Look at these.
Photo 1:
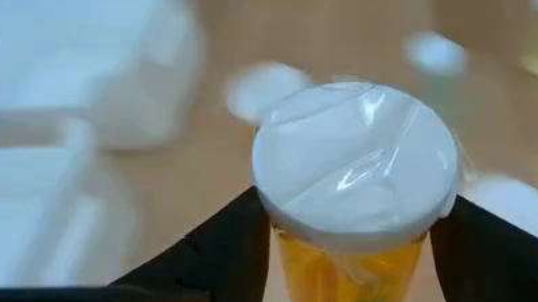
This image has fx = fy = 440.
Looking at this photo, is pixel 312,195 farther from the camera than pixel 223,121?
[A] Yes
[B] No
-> [B] No
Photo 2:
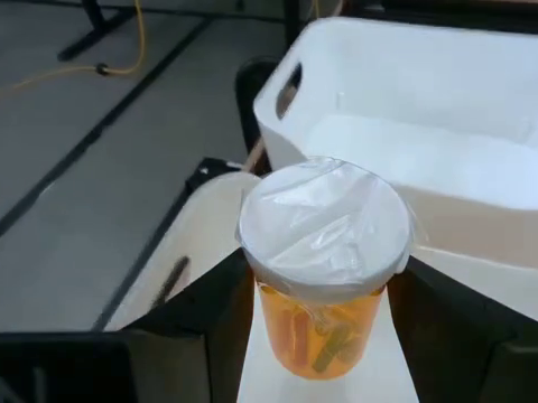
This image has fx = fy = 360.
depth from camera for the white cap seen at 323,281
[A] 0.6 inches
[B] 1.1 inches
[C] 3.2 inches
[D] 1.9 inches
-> [C] 3.2 inches
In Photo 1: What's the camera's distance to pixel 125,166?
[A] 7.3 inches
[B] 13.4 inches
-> [B] 13.4 inches
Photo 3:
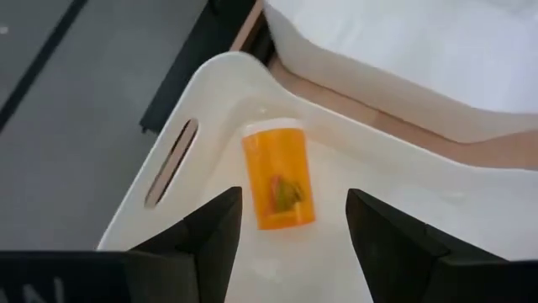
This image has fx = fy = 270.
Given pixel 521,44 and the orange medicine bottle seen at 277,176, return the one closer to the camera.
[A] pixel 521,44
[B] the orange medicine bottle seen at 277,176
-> [B] the orange medicine bottle seen at 277,176
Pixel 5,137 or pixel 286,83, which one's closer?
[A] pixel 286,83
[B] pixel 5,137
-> [A] pixel 286,83
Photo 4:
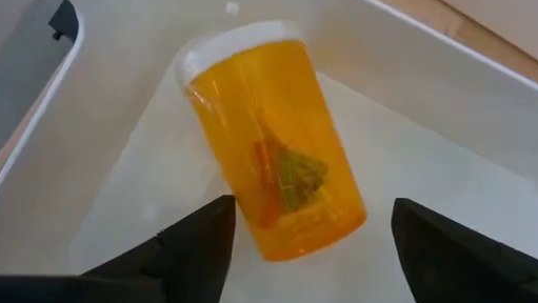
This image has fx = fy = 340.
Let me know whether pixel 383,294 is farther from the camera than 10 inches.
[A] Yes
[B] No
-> [B] No
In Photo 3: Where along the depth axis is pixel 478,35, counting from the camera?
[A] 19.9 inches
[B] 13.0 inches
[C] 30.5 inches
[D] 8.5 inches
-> [D] 8.5 inches
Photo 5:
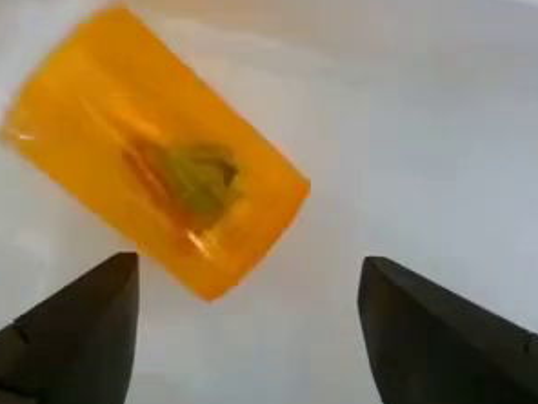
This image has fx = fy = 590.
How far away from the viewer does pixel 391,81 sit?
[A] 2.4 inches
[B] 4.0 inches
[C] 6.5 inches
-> [C] 6.5 inches
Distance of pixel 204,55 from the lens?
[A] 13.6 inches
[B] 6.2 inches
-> [B] 6.2 inches
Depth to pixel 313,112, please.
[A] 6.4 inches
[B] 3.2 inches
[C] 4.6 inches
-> [A] 6.4 inches
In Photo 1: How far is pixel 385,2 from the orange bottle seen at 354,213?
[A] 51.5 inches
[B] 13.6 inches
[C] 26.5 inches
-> [B] 13.6 inches
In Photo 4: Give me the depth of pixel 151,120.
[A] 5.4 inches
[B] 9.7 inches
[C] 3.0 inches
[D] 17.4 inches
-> [A] 5.4 inches
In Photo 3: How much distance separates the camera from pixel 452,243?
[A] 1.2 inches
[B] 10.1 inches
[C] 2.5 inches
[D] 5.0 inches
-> [C] 2.5 inches
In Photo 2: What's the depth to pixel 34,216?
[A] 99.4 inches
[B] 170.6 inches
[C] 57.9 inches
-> [C] 57.9 inches
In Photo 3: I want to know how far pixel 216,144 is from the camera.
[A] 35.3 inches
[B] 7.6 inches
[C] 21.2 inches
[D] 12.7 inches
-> [B] 7.6 inches
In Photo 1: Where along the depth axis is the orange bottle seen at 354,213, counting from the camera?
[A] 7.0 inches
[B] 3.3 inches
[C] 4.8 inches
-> [B] 3.3 inches
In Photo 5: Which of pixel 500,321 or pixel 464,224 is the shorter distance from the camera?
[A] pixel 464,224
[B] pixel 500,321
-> [B] pixel 500,321
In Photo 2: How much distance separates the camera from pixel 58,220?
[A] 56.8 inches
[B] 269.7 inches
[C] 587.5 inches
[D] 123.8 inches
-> [A] 56.8 inches
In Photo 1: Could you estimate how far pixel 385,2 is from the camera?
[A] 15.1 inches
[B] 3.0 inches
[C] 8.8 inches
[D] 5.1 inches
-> [A] 15.1 inches
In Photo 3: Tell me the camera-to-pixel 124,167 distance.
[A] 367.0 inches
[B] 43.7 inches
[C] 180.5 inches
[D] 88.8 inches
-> [B] 43.7 inches
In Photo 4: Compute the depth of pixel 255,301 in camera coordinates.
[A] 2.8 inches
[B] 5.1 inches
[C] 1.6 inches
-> [B] 5.1 inches
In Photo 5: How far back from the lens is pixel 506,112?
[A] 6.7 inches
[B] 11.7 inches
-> [A] 6.7 inches
